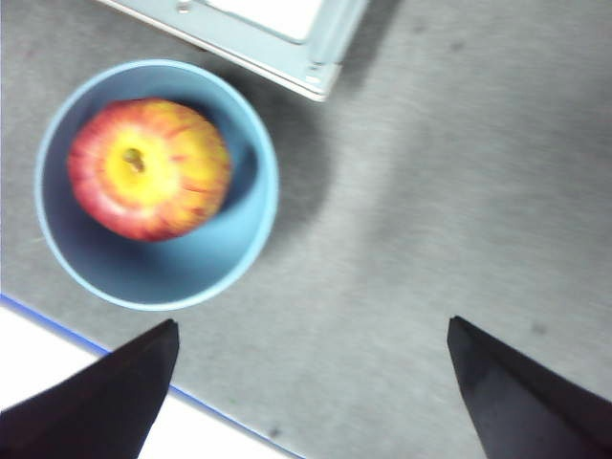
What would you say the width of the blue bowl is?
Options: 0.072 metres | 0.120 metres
0.120 metres
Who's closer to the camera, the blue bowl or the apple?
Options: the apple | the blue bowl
the apple
